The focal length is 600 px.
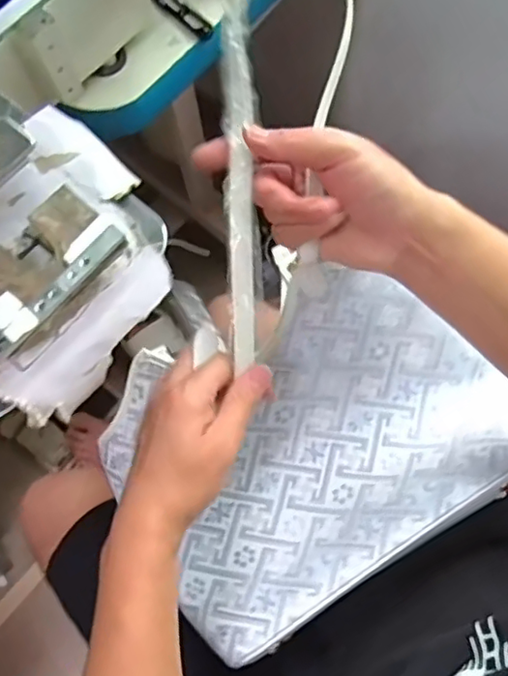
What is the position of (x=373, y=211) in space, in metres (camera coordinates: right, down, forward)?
(0.076, -0.081, 0.386)

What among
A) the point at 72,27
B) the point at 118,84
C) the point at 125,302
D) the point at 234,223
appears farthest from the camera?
the point at 118,84

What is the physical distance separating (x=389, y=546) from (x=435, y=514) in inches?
1.62

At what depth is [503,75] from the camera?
766 millimetres

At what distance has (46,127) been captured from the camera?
413 mm

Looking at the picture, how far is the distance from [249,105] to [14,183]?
0.538 ft

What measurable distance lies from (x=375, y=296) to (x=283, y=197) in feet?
0.480

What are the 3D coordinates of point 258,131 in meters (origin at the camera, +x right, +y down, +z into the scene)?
(0.003, -0.132, 0.381)

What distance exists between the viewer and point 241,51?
1.238 ft

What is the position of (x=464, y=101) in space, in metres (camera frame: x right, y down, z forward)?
(0.293, -0.329, 0.834)

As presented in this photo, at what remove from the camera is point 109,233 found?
354 millimetres

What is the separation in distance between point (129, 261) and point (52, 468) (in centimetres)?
86.4

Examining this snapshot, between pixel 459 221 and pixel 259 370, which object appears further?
pixel 259 370

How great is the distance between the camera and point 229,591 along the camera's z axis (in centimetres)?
47.7

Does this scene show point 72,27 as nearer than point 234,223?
No

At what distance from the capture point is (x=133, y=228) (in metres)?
0.383

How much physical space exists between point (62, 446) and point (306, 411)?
2.503 feet

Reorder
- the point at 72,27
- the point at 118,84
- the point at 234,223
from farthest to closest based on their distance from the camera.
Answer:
1. the point at 118,84
2. the point at 72,27
3. the point at 234,223

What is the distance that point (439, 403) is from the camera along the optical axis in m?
0.506

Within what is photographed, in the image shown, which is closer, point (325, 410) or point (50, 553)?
point (325, 410)

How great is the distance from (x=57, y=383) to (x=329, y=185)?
0.694 feet

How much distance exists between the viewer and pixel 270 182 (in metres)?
0.381

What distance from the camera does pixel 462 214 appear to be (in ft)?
1.242
